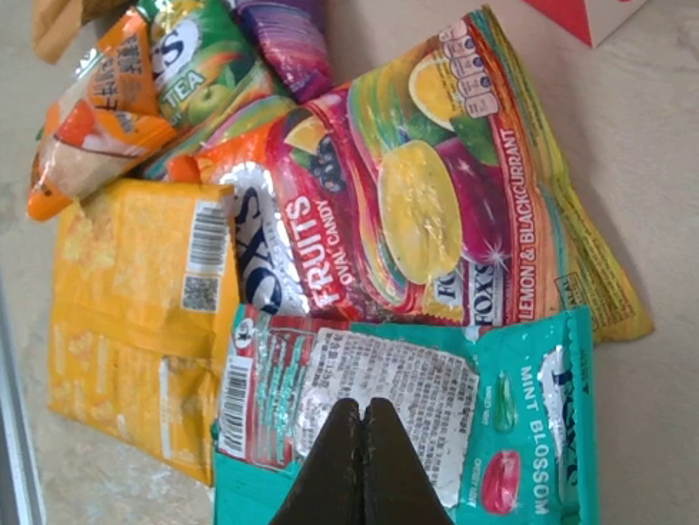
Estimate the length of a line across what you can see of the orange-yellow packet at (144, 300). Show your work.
Actual size ≈ 12.0 cm
Edge pixels: (134, 444), (153, 183)
Size in pixels = √((153 − 134)² + (444 − 183)²) = 262 px
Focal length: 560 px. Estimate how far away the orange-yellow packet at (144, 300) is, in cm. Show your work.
Distance from the camera = focal length × actual size / size in pixels = 560 × 12.0 / 262 = 25.6 cm
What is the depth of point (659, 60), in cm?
22.0
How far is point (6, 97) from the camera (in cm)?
46.1
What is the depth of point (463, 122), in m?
0.206
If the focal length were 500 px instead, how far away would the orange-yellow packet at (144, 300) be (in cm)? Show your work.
Distance from the camera = focal length × actual size / size in pixels = 500 × 12.0 / 262 = 22.9 cm
